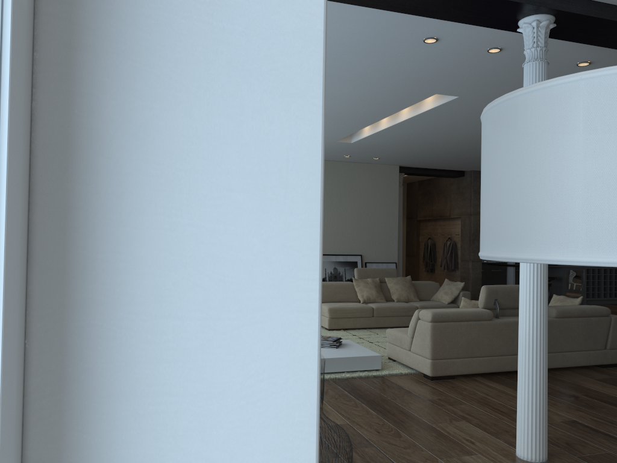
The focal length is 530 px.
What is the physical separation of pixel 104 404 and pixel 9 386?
0.12 meters

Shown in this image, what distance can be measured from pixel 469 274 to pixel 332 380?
23.4 ft

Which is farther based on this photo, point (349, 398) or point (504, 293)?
point (504, 293)

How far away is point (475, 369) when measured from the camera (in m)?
5.55

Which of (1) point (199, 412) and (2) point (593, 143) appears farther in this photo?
(2) point (593, 143)

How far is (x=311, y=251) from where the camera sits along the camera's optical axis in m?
0.65

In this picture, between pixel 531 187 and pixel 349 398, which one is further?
pixel 349 398

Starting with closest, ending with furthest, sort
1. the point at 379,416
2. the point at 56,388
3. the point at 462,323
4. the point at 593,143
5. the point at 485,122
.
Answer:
the point at 56,388, the point at 593,143, the point at 485,122, the point at 379,416, the point at 462,323

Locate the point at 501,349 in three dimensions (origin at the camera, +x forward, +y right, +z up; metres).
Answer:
(5.65, 2.04, -1.25)

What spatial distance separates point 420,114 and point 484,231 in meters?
5.68

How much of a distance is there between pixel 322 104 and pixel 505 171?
66 cm

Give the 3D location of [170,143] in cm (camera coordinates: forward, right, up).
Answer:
(60, -16, 10)

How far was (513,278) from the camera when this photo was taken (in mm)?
12421

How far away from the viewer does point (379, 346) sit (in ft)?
23.2

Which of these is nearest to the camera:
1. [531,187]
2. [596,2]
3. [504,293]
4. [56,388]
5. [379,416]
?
[56,388]

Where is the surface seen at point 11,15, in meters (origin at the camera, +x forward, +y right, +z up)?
(0.46, -0.25, 0.18)

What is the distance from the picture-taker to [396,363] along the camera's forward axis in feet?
19.9

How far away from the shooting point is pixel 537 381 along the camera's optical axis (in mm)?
3450

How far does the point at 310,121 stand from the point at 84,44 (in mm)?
266

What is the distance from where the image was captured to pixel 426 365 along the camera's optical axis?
17.9ft

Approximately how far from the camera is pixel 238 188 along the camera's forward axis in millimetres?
627

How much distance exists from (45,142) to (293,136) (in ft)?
0.90

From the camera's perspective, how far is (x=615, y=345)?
242 inches
